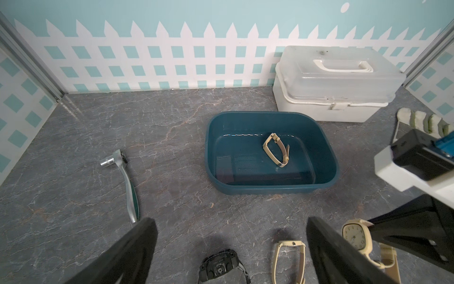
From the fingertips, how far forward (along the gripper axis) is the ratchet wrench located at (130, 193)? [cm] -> Something like 14.9 cm.
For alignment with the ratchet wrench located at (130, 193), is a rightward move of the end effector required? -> no
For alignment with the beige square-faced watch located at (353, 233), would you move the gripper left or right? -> Right, no doubt.
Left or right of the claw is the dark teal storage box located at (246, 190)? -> Pretty sure it's right.
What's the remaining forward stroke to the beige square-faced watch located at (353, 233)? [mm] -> About 69 mm.
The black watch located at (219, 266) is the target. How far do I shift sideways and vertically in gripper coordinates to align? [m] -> The alignment correction needed for the black watch located at (219, 266) in the end effector's frame is 0.014 m to the left and 0.148 m down.
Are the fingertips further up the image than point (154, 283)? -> Yes.
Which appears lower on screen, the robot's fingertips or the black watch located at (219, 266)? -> The black watch located at (219, 266) is lower in the shot.
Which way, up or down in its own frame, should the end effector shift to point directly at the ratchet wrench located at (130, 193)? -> In the end effector's frame, the vertical direction toward the ratchet wrench located at (130, 193) is down.
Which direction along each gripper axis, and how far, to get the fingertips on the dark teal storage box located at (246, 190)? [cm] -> It's 2.8 cm to the right, 10.8 cm down and 13.8 cm forward.
